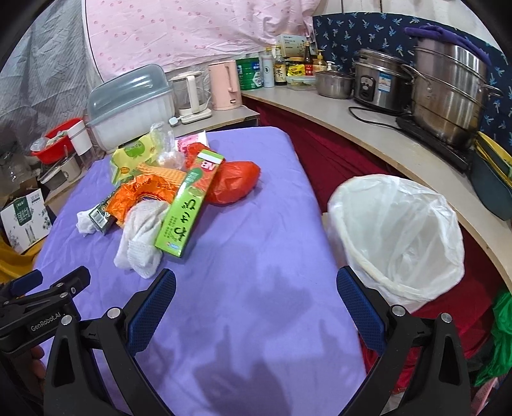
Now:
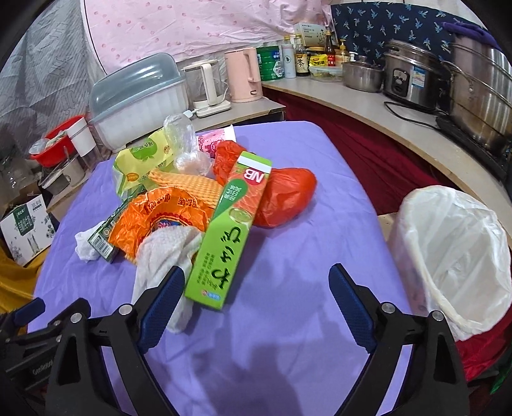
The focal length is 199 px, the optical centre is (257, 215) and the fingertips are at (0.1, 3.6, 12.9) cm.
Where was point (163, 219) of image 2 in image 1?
[145, 196]
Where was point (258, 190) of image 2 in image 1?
[210, 175]
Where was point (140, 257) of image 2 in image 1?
[127, 220]
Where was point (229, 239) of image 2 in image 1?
[187, 207]
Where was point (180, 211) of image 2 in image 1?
[158, 191]
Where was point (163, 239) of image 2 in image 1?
[144, 207]
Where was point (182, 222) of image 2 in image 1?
[158, 198]
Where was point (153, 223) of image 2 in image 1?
[138, 197]
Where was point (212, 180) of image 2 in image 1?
[183, 172]
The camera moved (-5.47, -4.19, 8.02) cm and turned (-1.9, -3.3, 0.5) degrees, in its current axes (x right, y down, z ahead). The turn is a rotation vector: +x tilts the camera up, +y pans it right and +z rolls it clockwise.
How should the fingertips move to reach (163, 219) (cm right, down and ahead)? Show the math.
Match in image 1: (145, 196)
Lens distortion: too large to triangulate
Depth by eye ~ 19.9 cm
Right of the camera ~ -10.2 cm
Down from the camera ~ 0.4 cm
From the fingertips = (right, down, depth) - fingertips = (-10.2, 0.4, 19.9) - (0.1, 3.6, 12.9) = (-10.3, -3.2, 7.0) cm
Between the fingers? no
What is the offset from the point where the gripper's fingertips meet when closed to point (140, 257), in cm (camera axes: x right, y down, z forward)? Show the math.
Match in image 1: (127, 220)
Lens distortion: too large to triangulate
Depth by eye ~ 17.4 cm
Right of the camera ~ -11.9 cm
Down from the camera ~ 4.3 cm
From the fingertips = (right, down, depth) - fingertips = (-11.9, 4.3, 17.4) - (0.1, 3.6, 12.9) = (-12.0, 0.7, 4.5) cm
Between the fingers? no
